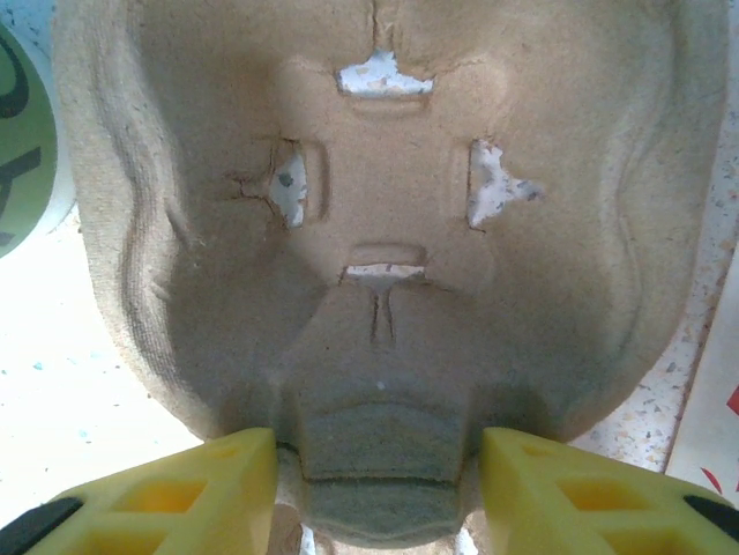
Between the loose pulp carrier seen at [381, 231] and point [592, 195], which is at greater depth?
loose pulp carrier seen at [381, 231]

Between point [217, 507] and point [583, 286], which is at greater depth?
point [583, 286]

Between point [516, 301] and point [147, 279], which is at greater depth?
point [516, 301]

